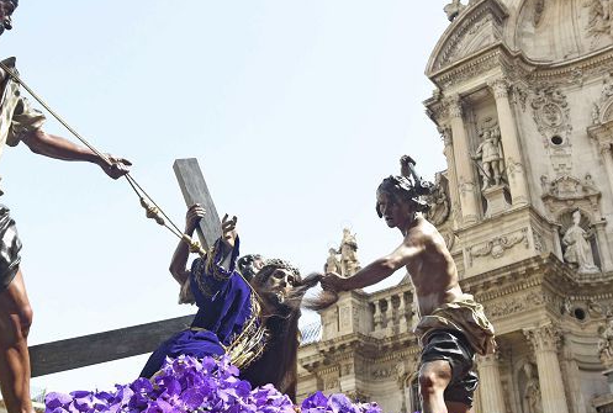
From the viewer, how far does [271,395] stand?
2988 millimetres

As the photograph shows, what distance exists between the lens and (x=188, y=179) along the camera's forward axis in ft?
18.0

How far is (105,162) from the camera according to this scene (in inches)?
175

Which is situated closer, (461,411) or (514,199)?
(461,411)

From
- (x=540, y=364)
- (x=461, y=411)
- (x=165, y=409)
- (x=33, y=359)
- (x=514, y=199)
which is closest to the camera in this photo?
(x=165, y=409)

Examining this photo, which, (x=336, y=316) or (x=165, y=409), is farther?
(x=336, y=316)

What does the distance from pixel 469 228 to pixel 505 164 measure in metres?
2.10

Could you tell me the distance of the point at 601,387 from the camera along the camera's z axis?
1511cm

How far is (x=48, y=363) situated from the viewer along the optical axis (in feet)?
13.9

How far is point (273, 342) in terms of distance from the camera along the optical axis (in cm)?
470

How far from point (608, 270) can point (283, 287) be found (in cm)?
1383

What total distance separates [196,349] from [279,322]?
1005 millimetres

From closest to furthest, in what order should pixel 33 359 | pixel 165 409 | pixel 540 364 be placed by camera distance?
pixel 165 409
pixel 33 359
pixel 540 364

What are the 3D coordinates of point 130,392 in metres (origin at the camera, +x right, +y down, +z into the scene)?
(-0.73, 0.78, 2.85)

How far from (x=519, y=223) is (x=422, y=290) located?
12.1 m

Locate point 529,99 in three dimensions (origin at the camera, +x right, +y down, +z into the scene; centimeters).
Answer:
(646, -307, 2000)

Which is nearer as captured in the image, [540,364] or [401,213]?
[401,213]

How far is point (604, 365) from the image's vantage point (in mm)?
15238

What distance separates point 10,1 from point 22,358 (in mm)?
1892

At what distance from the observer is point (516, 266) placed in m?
15.7

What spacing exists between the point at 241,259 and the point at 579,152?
1613cm

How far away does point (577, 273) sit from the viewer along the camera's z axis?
16.3m

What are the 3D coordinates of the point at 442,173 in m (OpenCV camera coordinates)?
(4.17, -0.99, 21.19)
